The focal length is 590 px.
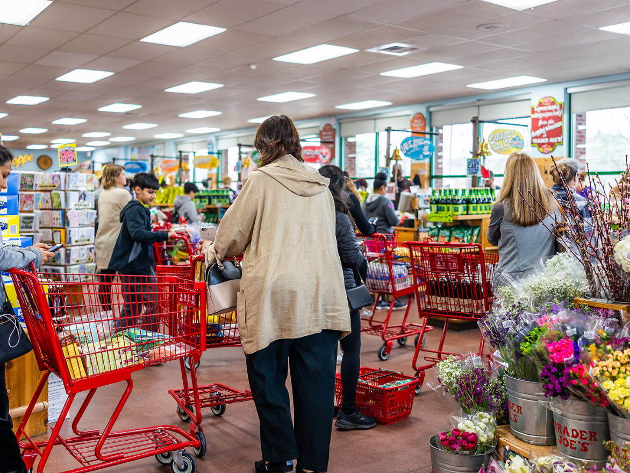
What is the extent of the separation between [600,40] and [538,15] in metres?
1.60

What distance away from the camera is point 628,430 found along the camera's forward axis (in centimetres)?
169

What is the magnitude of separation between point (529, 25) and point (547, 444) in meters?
5.57

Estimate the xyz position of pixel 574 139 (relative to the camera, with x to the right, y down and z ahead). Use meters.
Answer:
(4.40, -1.65, 10.00)

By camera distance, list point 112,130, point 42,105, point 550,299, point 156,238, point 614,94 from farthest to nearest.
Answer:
point 112,130 > point 42,105 > point 614,94 > point 156,238 > point 550,299

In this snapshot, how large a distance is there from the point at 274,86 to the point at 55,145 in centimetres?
1393

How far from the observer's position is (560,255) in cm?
258

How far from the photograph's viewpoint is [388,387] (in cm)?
354

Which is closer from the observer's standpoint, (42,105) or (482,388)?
(482,388)

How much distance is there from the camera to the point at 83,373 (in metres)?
2.47

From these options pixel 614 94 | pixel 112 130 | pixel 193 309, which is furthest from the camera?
pixel 112 130

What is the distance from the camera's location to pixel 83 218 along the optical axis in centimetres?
749

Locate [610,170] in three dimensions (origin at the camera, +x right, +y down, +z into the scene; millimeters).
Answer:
(4952, -1107, 9873)

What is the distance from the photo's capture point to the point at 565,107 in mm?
9996

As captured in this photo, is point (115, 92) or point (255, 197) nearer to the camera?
point (255, 197)

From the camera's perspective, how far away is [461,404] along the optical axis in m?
2.48

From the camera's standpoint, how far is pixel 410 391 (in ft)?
12.0

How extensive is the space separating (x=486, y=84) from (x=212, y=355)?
7363 mm

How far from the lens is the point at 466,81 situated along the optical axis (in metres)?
9.94

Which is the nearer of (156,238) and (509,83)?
(156,238)

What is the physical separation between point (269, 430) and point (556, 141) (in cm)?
896

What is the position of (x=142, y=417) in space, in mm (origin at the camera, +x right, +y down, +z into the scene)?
(-1080, 1132, 3688)

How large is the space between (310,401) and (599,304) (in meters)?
1.26
